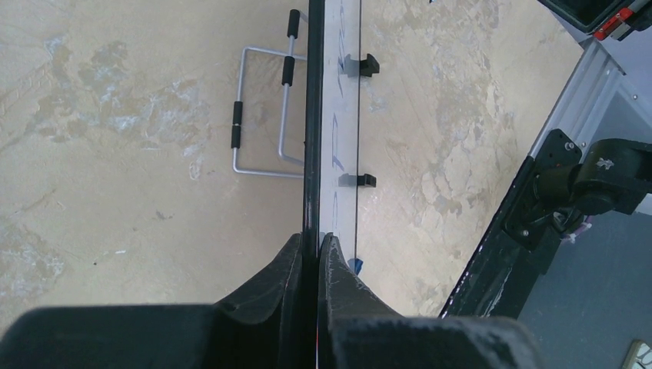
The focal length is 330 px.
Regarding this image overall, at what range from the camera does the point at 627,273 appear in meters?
0.567

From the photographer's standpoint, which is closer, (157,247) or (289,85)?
(157,247)

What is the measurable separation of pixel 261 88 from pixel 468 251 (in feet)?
1.199

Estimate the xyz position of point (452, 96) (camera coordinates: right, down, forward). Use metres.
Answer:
(0.180, -0.135, 0.487)

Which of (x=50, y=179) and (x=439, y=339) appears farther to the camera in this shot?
(x=50, y=179)

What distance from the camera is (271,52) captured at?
1.330 feet

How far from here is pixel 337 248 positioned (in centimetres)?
12.2

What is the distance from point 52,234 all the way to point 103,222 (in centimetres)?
4.5

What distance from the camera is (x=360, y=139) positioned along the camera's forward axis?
438 millimetres

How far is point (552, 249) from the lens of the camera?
0.520 metres

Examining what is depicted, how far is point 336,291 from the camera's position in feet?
0.273

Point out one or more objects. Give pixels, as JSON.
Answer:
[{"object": "wire stand", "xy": [237, 124]}]

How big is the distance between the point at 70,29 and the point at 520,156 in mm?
613

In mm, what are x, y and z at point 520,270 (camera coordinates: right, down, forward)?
(289, 127, 499)

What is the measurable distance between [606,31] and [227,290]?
15.76 inches

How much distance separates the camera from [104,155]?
346mm

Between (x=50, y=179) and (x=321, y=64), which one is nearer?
(x=321, y=64)

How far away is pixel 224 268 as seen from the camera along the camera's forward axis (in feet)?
1.235
